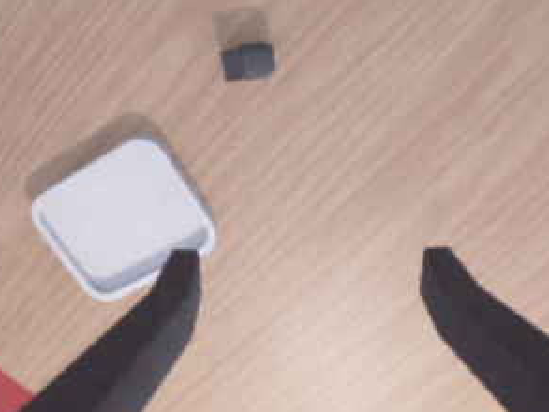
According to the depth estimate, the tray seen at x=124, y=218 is 39.2 cm from the camera.
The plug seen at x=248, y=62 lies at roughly 33.4 cm from the camera.
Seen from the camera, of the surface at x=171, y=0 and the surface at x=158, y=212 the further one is the surface at x=158, y=212.
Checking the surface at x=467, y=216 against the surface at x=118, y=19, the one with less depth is the surface at x=118, y=19.
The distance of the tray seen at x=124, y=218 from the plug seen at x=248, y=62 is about 13.6 cm.
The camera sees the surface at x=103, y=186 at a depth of 38.2 cm.
